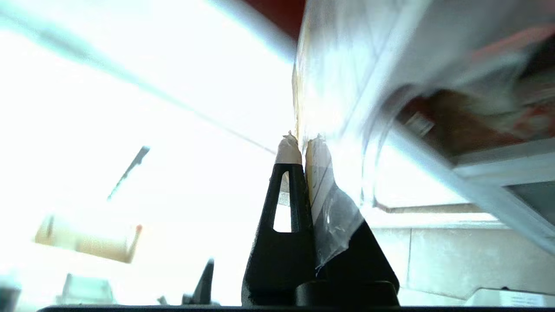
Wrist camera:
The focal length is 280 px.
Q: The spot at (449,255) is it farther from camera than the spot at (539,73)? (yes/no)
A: yes
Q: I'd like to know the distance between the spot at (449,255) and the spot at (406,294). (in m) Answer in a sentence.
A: Taking depth into account, the spot at (449,255) and the spot at (406,294) are 0.28 m apart.
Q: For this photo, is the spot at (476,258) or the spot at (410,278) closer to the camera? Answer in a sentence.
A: The nearer to the camera, of the spot at (476,258) and the spot at (410,278), is the spot at (476,258).
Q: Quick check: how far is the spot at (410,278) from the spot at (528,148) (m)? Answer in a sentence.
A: Between the spot at (410,278) and the spot at (528,148), the distance is 1.25 m.
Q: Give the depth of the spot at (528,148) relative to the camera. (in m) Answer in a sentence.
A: The spot at (528,148) has a depth from the camera of 0.35 m.
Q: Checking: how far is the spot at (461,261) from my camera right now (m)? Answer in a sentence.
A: The distance between the camera and the spot at (461,261) comes out to 1.23 m.
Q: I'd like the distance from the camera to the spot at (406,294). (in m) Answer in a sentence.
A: Measured from the camera, the spot at (406,294) is 1.36 m away.
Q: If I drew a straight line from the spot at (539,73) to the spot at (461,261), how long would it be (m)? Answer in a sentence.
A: The straight-line distance between the spot at (539,73) and the spot at (461,261) is 1.15 m.
